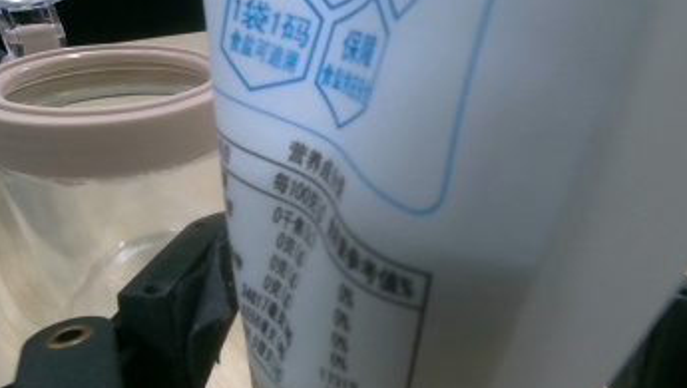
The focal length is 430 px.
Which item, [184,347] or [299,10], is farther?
[184,347]

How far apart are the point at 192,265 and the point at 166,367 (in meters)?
0.017

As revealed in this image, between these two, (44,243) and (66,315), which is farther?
(66,315)

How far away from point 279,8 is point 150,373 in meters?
0.056

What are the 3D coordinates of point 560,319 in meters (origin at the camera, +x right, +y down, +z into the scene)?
(0.019, 0.011, 0.036)

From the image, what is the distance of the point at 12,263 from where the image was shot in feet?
0.652

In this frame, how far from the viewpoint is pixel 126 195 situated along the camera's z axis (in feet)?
0.417

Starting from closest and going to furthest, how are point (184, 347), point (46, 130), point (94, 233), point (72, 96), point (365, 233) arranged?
point (365, 233) → point (184, 347) → point (46, 130) → point (94, 233) → point (72, 96)

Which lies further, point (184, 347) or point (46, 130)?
point (46, 130)

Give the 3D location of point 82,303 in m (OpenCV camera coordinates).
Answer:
(-0.090, 0.038, 0.149)

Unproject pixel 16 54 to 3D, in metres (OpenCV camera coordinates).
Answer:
(-0.118, -0.050, 0.159)

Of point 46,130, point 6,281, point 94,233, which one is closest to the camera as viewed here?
point 46,130

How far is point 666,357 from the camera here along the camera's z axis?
65 millimetres

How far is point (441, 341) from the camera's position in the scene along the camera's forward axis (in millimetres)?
40

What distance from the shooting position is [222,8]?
0.052 metres

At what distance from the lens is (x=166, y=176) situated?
5.03 inches

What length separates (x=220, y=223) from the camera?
91 millimetres

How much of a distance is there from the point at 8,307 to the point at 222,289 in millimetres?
153

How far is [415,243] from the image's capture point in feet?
0.121

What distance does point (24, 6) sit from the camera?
0.515 ft

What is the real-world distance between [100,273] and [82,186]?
36 mm

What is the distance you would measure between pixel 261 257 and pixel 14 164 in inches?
3.94
